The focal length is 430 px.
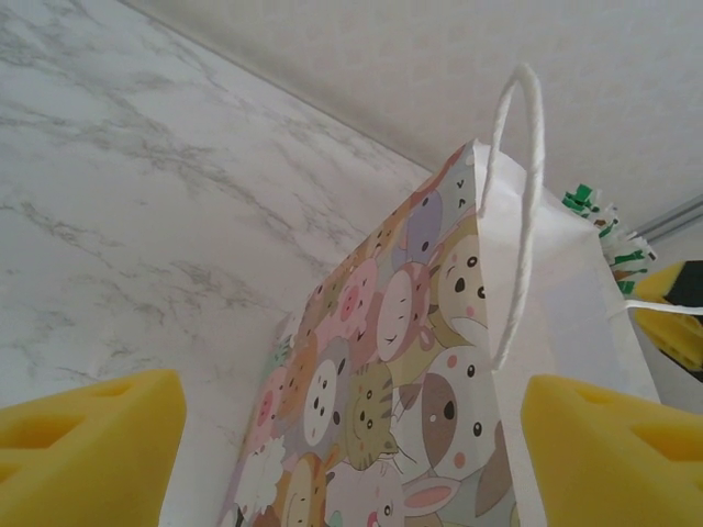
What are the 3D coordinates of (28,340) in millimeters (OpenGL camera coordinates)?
(-229, -56, -301)

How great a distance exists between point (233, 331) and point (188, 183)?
16.5 cm

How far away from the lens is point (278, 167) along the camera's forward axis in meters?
0.533

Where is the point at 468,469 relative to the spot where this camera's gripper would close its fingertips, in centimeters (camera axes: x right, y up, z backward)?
(3.8, -3.8, -4.5)

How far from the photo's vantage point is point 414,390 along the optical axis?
179 mm

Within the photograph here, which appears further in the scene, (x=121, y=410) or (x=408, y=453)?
(x=408, y=453)

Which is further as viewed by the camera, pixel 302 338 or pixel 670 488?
pixel 302 338

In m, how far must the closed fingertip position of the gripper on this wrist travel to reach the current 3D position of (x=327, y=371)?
0.168

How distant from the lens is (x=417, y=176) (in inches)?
27.97

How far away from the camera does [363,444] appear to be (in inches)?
7.74

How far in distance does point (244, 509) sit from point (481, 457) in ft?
0.683

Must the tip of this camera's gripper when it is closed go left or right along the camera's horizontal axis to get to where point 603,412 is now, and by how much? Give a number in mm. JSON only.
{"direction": "right", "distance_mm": 43}

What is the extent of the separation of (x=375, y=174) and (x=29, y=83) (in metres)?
0.421

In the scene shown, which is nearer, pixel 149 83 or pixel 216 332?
pixel 216 332

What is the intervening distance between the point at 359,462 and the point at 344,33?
21.64 inches

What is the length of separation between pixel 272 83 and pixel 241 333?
391mm

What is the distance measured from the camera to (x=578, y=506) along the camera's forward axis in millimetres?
73

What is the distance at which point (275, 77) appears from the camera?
61.7cm

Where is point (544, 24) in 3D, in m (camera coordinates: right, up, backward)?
(0.256, 0.313, -0.557)

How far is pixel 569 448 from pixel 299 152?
0.535 meters

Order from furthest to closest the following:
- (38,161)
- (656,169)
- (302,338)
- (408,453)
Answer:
(656,169), (38,161), (302,338), (408,453)

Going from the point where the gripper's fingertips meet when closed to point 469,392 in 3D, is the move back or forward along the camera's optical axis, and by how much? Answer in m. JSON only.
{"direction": "forward", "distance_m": 0.057}

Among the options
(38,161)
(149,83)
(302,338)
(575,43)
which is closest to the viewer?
(302,338)

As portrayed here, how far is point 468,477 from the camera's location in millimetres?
139

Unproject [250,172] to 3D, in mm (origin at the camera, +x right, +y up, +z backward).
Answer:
(-115, 105, -502)

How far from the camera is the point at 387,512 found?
0.166 metres

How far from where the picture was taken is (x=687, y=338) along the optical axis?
0.330m
